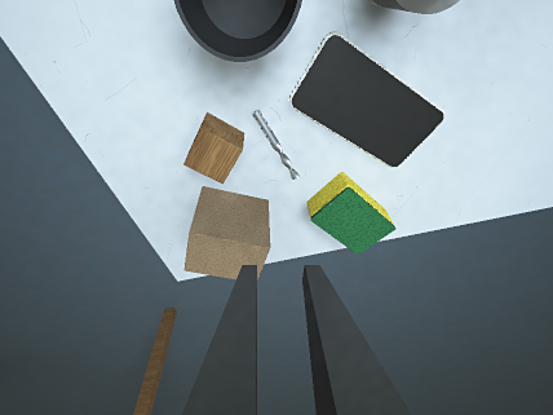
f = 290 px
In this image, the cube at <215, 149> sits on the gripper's left.
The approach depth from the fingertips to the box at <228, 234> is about 138 mm.
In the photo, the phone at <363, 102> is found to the right of the gripper.
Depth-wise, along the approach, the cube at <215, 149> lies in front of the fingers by 178 mm.
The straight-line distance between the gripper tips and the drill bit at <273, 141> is 217 mm.
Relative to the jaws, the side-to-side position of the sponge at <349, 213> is 98 mm right.
